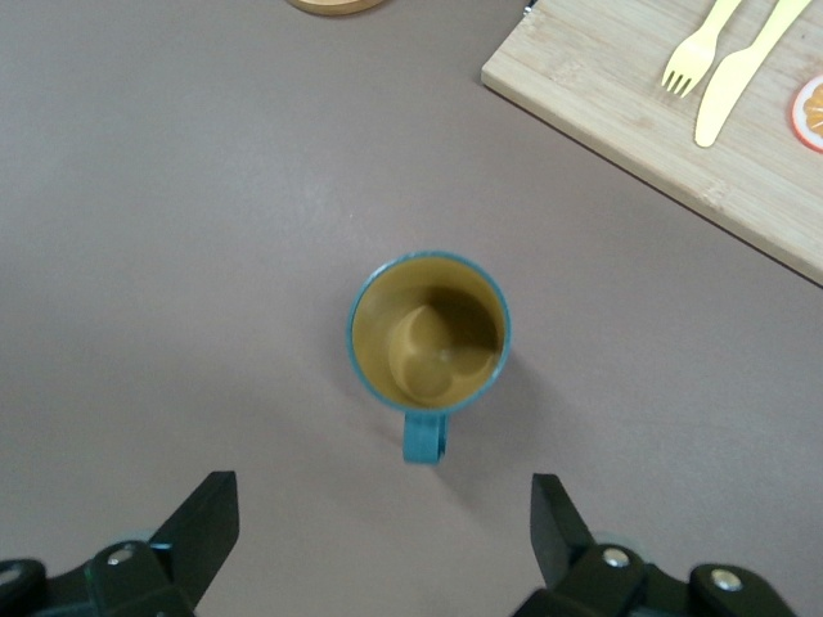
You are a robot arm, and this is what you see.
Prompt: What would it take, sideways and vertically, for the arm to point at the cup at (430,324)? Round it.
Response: 2 cm right; 4 cm up

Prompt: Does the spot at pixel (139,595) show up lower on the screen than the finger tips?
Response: yes

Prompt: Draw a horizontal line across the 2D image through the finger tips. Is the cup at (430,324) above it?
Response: yes

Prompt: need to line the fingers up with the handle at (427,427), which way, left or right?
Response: right

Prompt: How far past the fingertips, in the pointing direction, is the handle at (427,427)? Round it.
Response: 9 cm

